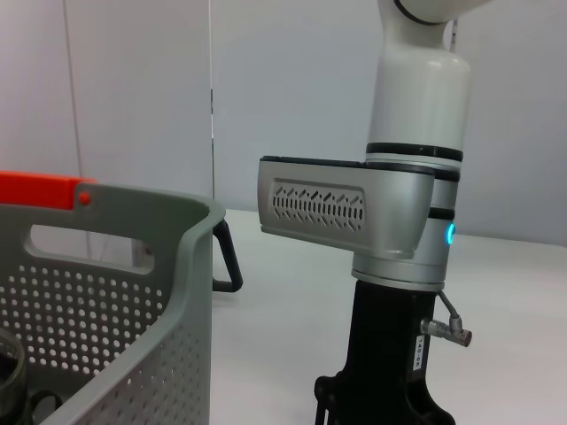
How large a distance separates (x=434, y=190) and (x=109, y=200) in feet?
0.733

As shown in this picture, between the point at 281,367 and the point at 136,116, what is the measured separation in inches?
15.10

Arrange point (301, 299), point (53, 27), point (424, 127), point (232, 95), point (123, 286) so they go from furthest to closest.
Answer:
point (232, 95), point (301, 299), point (53, 27), point (123, 286), point (424, 127)

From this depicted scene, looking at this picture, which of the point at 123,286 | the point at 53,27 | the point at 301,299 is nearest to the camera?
the point at 123,286

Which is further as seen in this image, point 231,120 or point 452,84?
point 231,120

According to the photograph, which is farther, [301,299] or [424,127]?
[301,299]

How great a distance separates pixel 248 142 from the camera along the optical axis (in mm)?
938

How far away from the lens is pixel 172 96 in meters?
0.799

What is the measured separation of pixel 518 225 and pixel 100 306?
0.683m

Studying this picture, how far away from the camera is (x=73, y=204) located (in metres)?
0.398

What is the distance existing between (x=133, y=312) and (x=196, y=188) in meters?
0.528

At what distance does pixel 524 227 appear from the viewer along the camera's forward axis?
857 millimetres

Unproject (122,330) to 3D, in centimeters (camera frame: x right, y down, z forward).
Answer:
(-11.7, 8.7, 41.1)

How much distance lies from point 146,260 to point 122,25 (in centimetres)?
29.2

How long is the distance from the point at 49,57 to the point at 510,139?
25.54 inches

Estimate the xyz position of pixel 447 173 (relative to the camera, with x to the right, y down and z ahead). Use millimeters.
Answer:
(99, -24, 316)

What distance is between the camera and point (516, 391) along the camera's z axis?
0.480 metres

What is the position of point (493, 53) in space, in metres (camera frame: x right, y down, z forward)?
(0.317, -0.238, 0.800)

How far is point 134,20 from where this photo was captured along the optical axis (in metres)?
0.678

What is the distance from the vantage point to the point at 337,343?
1.799 ft

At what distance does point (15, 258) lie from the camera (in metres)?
0.422

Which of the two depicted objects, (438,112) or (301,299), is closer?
(438,112)

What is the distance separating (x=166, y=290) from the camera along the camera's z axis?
389 millimetres
